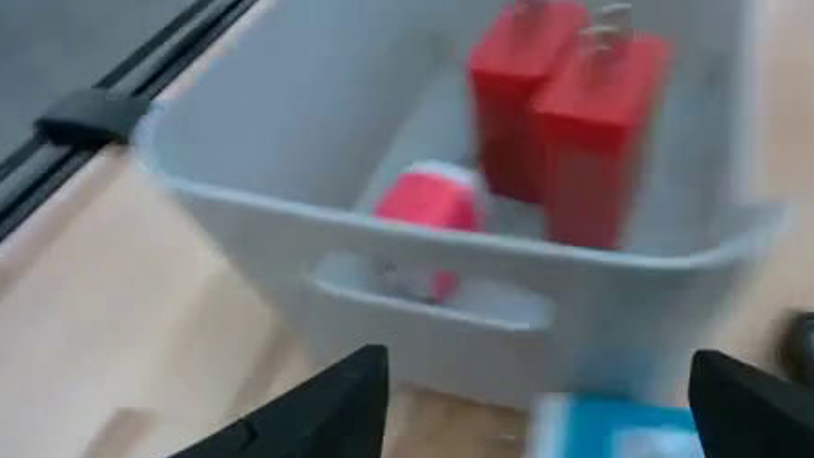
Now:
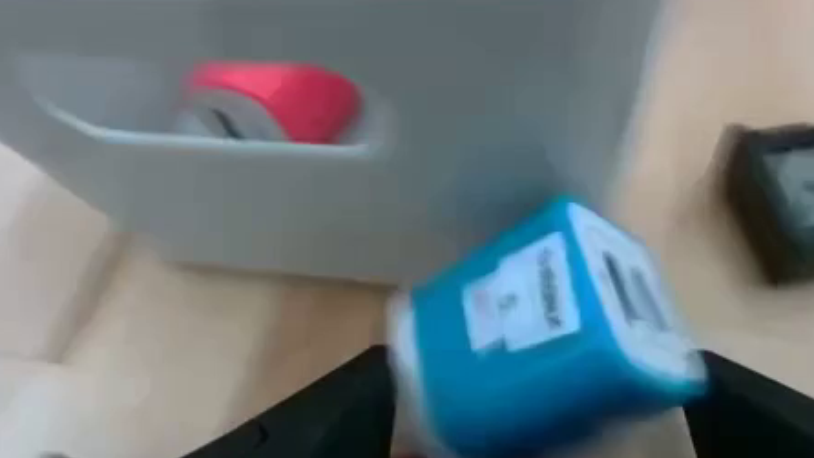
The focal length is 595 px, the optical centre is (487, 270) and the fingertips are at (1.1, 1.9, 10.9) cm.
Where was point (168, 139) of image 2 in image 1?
[385, 301]
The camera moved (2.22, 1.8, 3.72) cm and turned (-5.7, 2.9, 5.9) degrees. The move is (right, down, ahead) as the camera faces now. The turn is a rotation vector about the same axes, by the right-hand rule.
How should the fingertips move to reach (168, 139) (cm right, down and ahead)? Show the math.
Match in image 1: (385, 301)
Lens distortion: small
Without the rotation = (385, 301) rotated by (5.7, -2.9, -5.9) degrees = (355, 254)
Shift in x = 355 − 168 = 187 px
Pixels from centre = 355 − 487 = -132 px
Depth = (focal length × move right − pixels from centre × move ahead) / shift = (595 × 2.22 − (-132) × 3.72) / 187 = (1320.9 − (-491.04)) / 187 = 1811.94 / 187 = 9.7 cm
Right of the camera = (x − centre x) × depth / focal length = (168 − 487) × 9.7 / 595 = -5.2 cm
Down from the camera = (y − centre y) × depth / focal length = (139 − 270) × 9.7 / 595 = -2.1 cm
From the fingertips = (right, down, depth) − fingertips = (-5.2, -2.1, 9.7) − (1.1, 1.9, 10.9) = (-6.3, -4.0, -1.2) cm
Would the fingertips close on that exact spot? no
